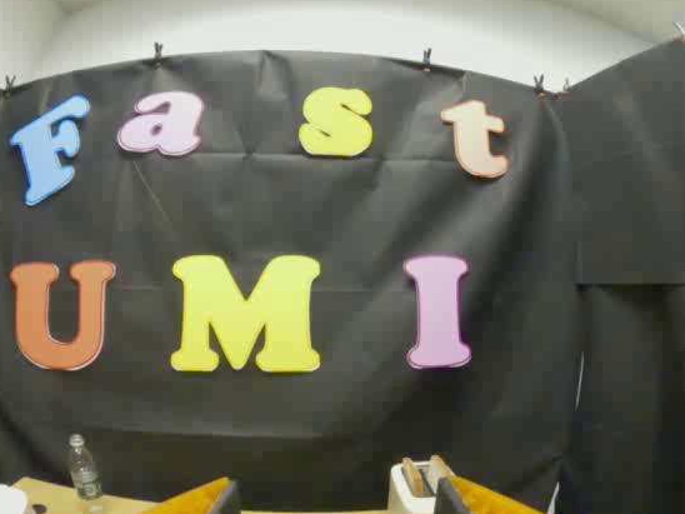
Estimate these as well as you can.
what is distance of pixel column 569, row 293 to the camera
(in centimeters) ~100.7 cm
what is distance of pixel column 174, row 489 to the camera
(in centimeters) ~76.8 cm
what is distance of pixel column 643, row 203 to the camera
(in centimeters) ~80.0 cm
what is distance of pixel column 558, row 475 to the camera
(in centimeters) ~90.4 cm
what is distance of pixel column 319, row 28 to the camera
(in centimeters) ~113.8 cm
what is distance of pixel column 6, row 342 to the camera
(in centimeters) ~73.3 cm
